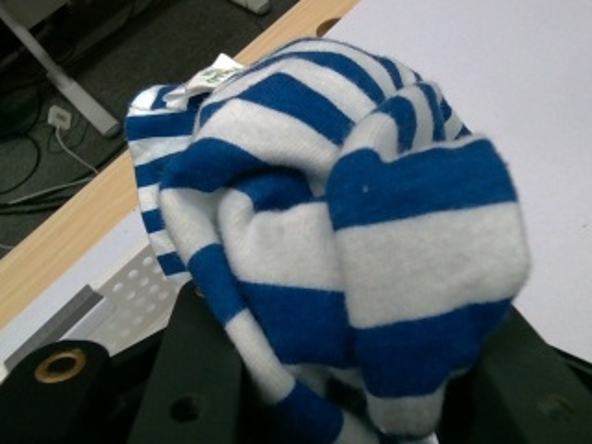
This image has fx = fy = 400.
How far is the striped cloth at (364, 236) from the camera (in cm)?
6.0
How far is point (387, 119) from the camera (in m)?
0.065
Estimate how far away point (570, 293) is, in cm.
31.0
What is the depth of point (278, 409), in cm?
6.8
